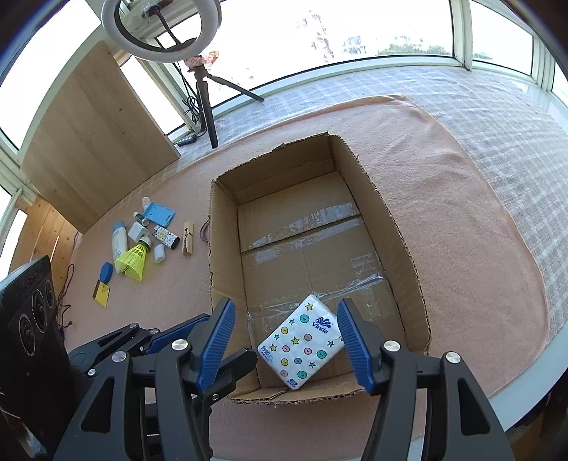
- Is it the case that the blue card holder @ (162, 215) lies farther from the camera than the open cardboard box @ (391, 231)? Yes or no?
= yes
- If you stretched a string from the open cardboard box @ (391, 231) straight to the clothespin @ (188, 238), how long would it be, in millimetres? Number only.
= 276
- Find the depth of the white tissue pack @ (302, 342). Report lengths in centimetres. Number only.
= 17.3
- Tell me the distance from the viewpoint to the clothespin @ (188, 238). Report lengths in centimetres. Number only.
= 31.3
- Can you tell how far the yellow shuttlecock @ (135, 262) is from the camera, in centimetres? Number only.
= 30.2
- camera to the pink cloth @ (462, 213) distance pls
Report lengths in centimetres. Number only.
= 20.3
